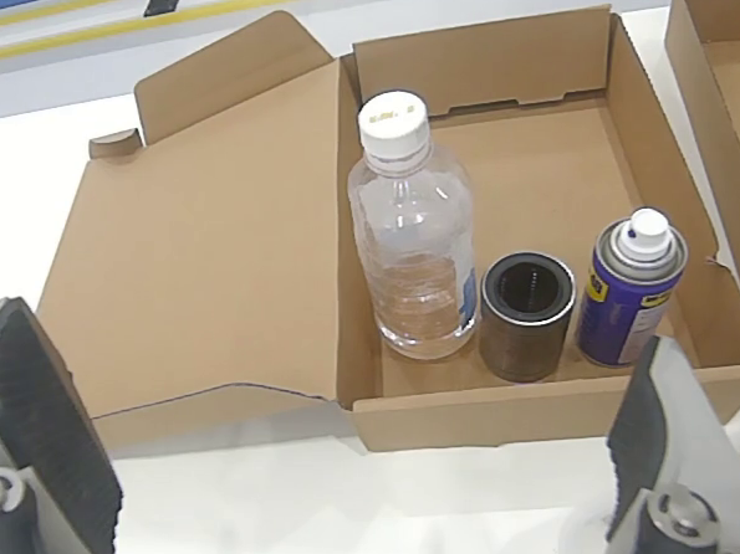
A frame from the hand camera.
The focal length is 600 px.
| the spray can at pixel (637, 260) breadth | 4 cm. |
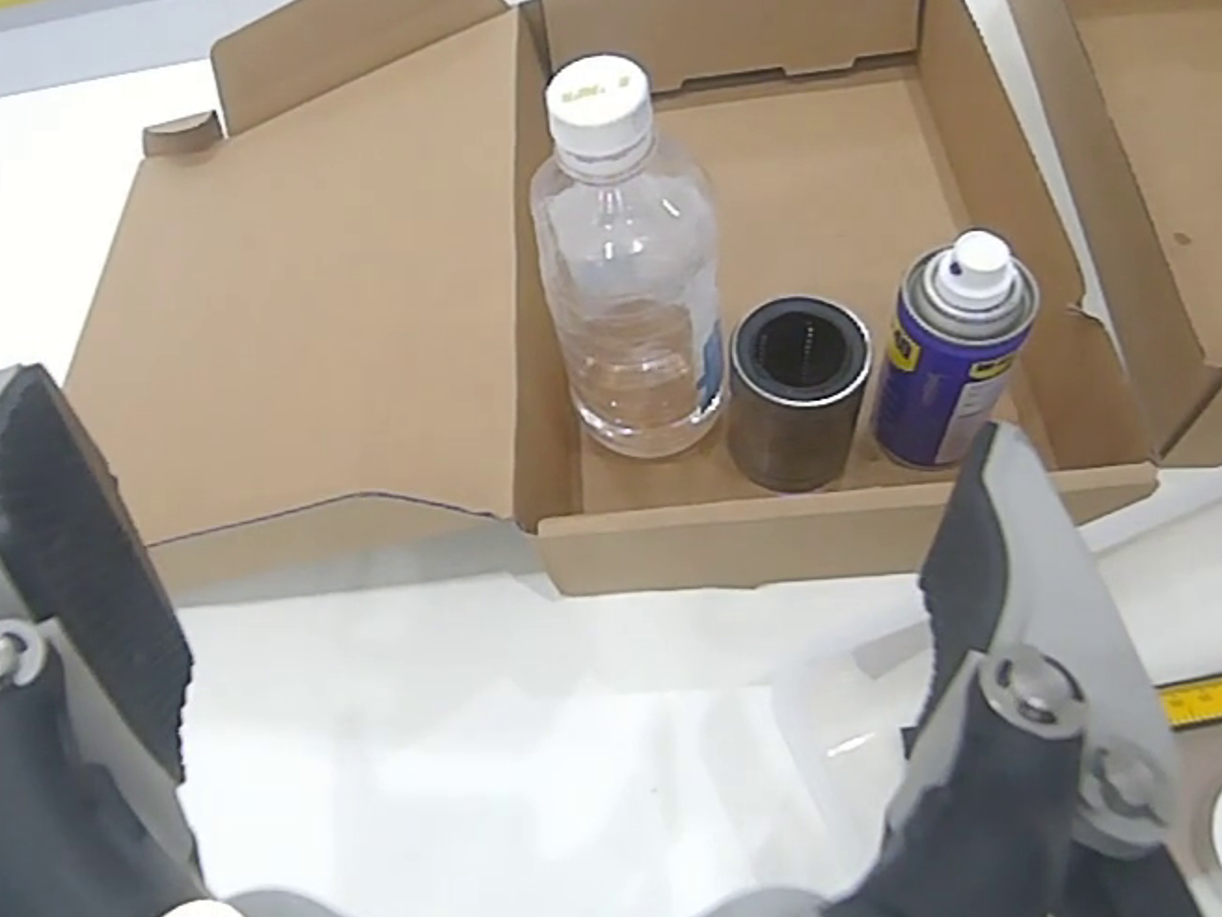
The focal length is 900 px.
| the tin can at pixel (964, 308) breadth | 4 cm. |
